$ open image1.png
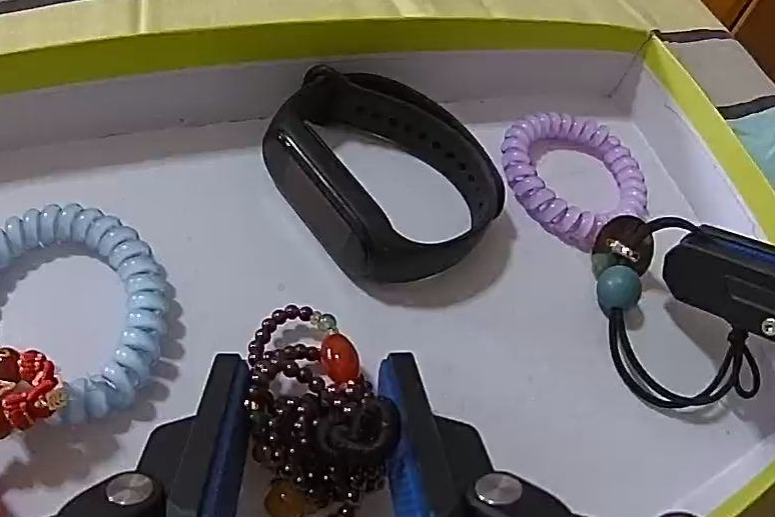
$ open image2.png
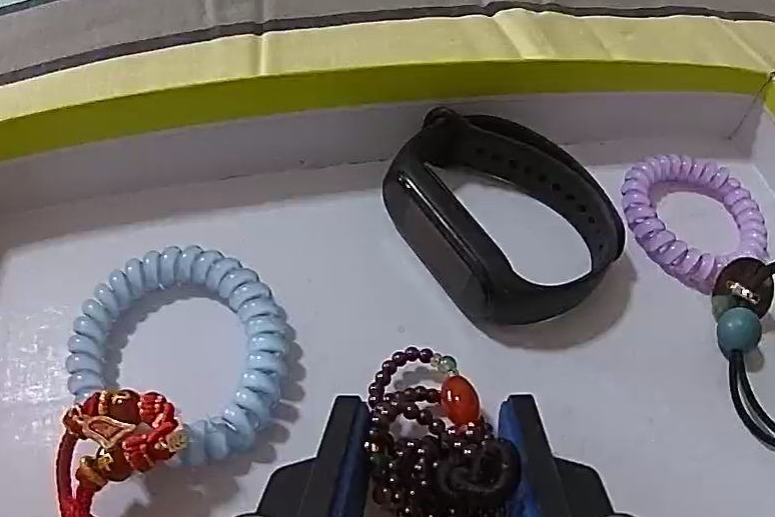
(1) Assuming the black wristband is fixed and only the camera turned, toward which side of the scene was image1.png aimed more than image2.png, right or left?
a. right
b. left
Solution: a
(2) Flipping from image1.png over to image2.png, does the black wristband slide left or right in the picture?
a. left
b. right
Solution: b
